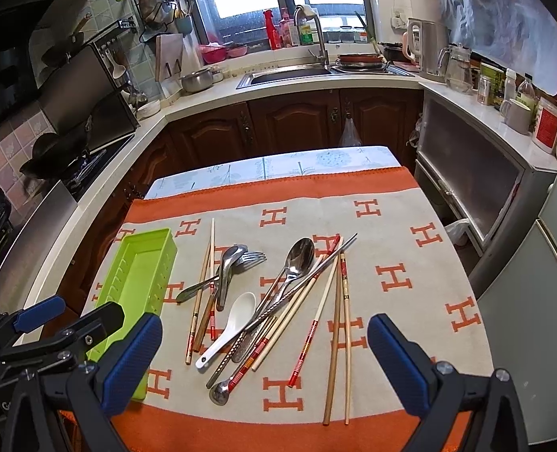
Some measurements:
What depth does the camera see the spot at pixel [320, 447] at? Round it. 18 centimetres
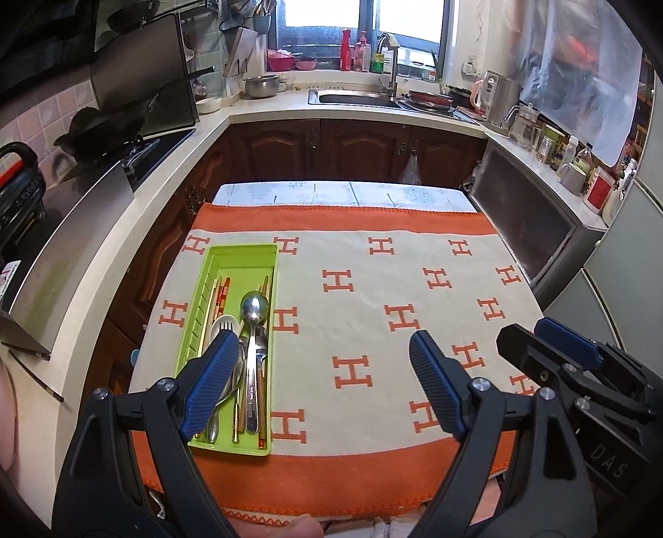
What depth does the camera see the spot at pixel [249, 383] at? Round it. 27 centimetres
